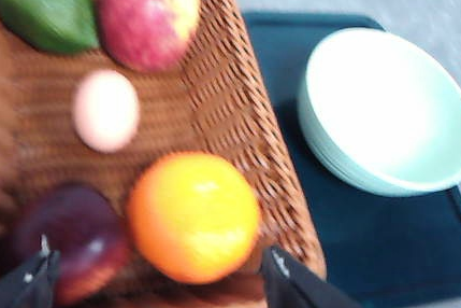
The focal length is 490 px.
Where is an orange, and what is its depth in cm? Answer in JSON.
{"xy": [191, 207], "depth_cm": 26.6}
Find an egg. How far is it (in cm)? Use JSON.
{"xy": [105, 113], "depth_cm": 30.7}
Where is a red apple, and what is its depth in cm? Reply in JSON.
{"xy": [148, 5], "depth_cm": 31.8}
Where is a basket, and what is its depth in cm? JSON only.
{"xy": [15, 145], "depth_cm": 31.8}
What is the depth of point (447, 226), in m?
0.40
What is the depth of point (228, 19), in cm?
35.3
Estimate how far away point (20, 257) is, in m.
0.24
